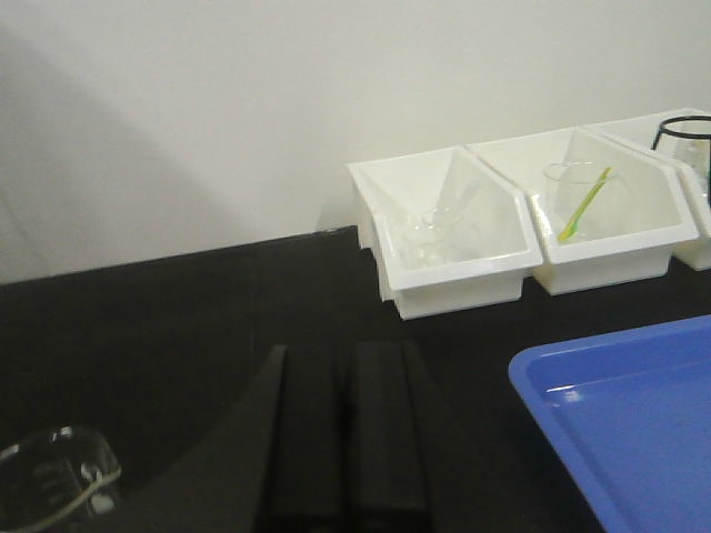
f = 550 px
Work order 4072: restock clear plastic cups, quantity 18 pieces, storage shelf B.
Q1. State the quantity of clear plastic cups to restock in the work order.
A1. The work order calls for 18 pieces.

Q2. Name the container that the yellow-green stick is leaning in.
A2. a clear cup in a white bin

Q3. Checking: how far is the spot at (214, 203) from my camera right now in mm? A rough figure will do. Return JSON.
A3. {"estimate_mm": 775}

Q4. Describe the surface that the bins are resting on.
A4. a dark, black tabletop

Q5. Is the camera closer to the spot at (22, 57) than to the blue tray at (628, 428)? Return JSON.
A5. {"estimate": false}

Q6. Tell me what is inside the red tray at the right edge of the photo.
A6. The tray at the right edge is blue, not red, and the part in view looks empty.

